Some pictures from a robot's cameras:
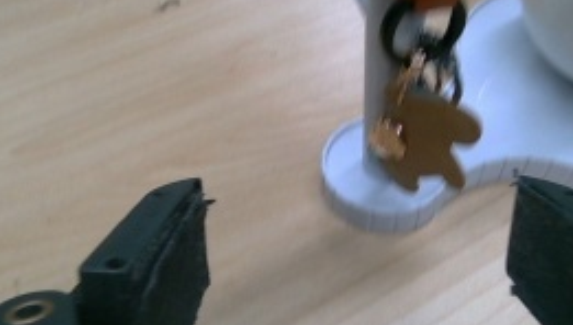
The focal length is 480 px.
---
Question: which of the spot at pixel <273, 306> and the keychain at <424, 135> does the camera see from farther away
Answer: The spot at pixel <273, 306>

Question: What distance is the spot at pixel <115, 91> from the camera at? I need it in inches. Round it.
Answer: About 11 in

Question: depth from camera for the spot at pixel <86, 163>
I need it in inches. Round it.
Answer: About 10 in

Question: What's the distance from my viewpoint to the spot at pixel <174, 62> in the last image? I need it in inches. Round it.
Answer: About 12 in

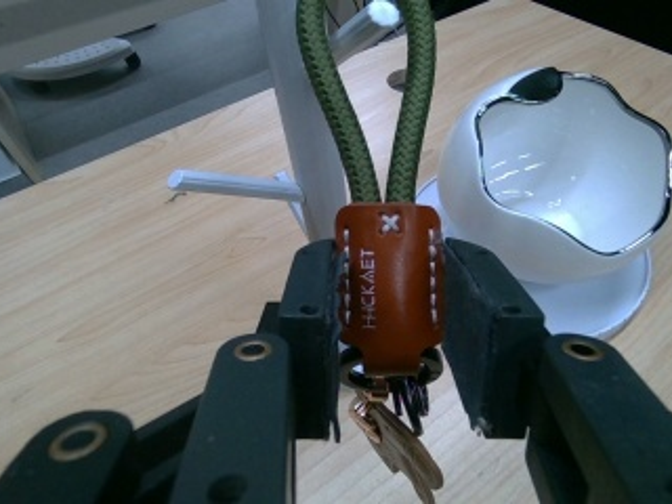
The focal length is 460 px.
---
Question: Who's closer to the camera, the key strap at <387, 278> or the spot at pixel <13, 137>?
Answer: The key strap at <387, 278>

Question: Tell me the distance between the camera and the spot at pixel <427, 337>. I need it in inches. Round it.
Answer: About 4 in

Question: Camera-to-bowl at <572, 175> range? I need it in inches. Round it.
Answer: About 12 in

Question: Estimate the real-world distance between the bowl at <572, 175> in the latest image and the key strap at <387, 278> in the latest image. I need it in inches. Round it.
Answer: About 11 in

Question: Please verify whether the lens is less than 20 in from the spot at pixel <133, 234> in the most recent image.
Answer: Yes

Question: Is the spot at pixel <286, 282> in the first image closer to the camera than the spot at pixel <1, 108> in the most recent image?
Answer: Yes

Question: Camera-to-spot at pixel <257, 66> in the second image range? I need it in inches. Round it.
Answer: About 68 in

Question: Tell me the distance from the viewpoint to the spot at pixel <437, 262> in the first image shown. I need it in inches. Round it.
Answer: About 8 in

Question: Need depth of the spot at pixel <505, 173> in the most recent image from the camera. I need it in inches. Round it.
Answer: About 12 in

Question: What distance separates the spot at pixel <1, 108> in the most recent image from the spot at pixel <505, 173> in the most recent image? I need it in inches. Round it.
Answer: About 64 in

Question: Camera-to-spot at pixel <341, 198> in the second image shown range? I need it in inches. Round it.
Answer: About 7 in

